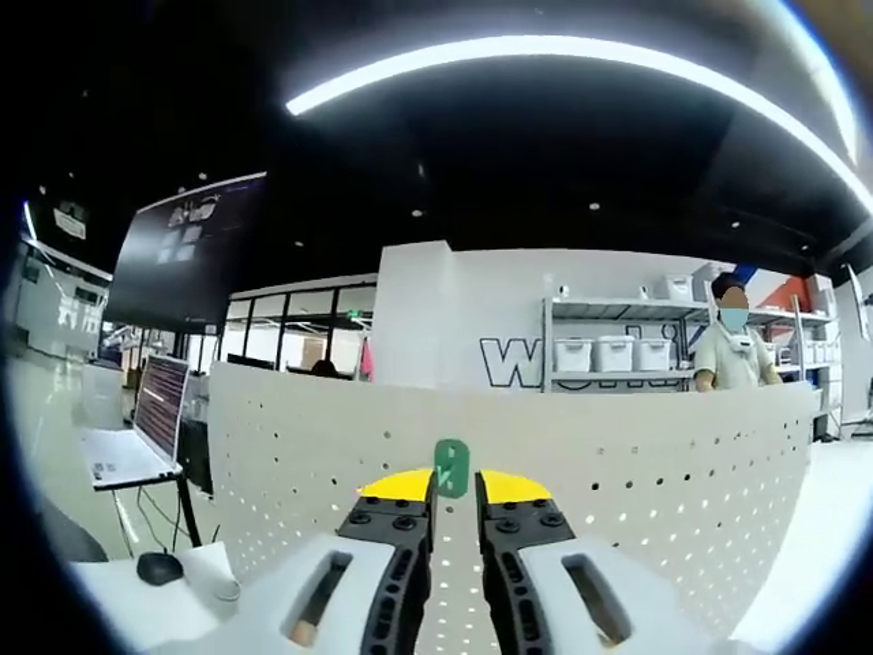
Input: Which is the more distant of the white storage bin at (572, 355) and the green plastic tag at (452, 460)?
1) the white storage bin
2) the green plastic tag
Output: 1
